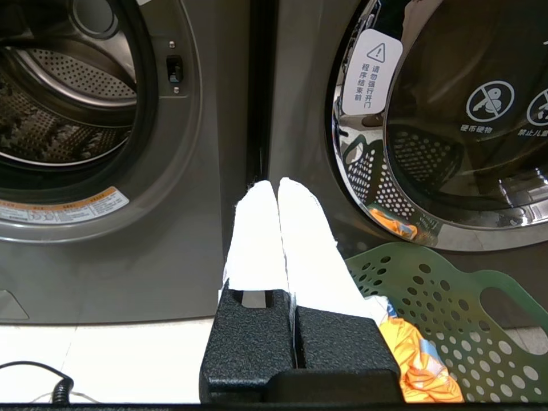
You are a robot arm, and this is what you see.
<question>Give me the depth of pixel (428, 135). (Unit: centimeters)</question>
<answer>49.6cm or so.</answer>
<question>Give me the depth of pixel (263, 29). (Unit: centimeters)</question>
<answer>44.9cm or so.</answer>
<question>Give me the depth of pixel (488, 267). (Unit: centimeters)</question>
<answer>67.7cm or so.</answer>
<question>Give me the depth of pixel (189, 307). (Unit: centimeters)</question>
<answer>76.4cm or so.</answer>
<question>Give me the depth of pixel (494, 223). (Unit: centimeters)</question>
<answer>59.6cm or so.</answer>
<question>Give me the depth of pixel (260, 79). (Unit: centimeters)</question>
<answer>48.8cm or so.</answer>
